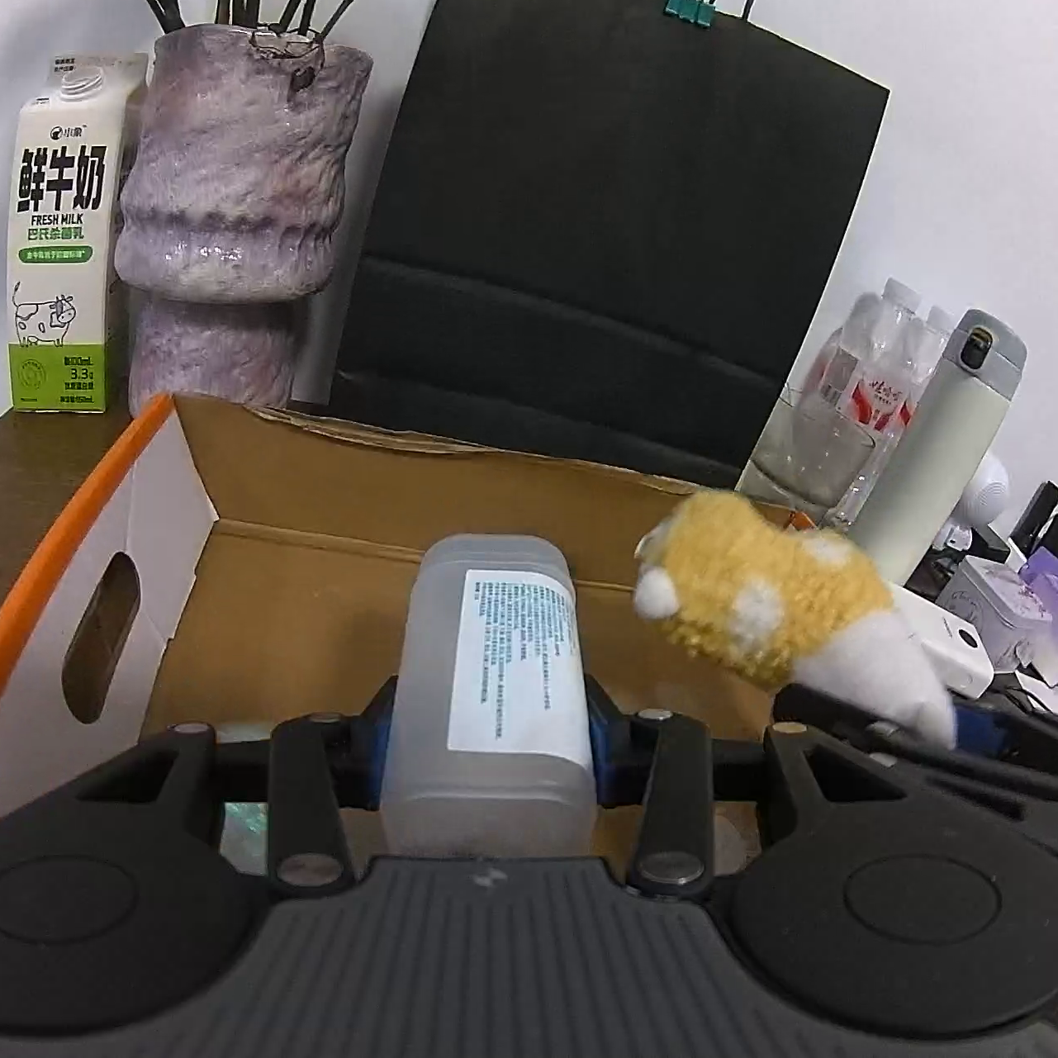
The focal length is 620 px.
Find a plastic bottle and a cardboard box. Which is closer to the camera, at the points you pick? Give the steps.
Plastic bottle: pixel (486, 772), depth ≈ 9.9 cm
Cardboard box: pixel (230, 571), depth ≈ 26.0 cm
Depths: 9.9 < 26.0
Closer to the camera: plastic bottle
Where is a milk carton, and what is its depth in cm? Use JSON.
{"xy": [78, 131], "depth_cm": 22.9}
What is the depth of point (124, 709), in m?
0.171
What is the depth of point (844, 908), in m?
0.047
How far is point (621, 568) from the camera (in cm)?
32.1
